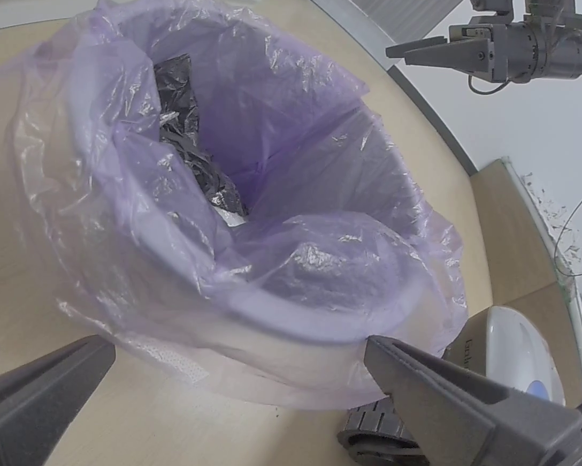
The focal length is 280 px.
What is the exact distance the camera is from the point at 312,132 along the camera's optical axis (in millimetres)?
246

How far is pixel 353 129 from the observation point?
0.763 ft

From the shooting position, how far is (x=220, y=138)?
247 mm

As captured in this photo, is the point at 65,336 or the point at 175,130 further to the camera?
the point at 65,336

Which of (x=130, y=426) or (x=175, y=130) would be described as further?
(x=130, y=426)

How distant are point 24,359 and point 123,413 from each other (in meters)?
0.104

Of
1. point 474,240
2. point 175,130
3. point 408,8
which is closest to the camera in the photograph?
point 175,130

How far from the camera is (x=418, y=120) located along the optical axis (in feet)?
5.722

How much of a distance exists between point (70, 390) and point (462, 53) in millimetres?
358

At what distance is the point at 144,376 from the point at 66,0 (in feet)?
2.049

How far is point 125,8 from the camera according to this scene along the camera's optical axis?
98mm

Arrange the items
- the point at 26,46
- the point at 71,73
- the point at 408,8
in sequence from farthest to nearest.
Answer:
1. the point at 408,8
2. the point at 26,46
3. the point at 71,73

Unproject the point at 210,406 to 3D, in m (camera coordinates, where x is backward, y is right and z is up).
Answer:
(-0.265, -0.079, -0.188)

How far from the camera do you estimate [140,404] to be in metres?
0.221

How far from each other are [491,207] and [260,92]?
1.871 m

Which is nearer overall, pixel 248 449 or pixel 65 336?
pixel 65 336

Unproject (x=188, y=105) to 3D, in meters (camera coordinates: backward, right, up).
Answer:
(-0.185, -0.076, 0.096)

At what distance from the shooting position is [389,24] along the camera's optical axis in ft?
13.893

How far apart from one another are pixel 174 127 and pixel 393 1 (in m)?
6.020

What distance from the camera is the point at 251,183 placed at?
0.272 meters

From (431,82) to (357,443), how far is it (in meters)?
2.366

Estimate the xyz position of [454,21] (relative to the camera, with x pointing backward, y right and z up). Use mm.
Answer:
(-1671, 1355, 1572)

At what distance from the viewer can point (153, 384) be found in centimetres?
23.7
